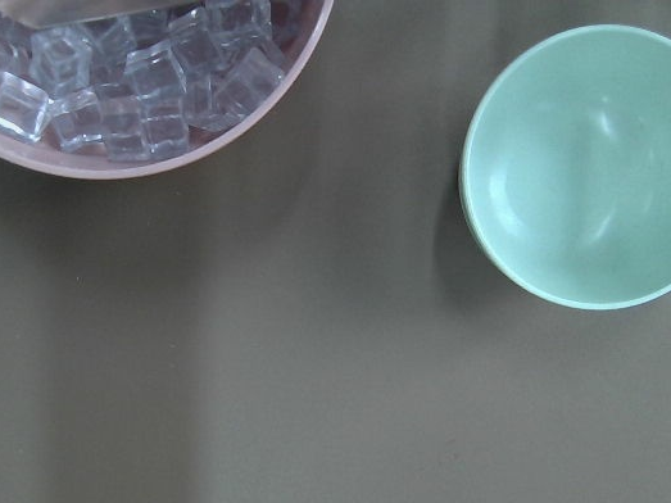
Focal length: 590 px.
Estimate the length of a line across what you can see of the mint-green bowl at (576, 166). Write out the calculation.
Physical span ≈ 13.3 cm
Edges: (576, 30), (576, 307)
Apparent span = 307 − 30 = 277 px
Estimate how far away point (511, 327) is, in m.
0.349
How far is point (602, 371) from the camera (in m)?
0.352
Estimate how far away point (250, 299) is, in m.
0.347
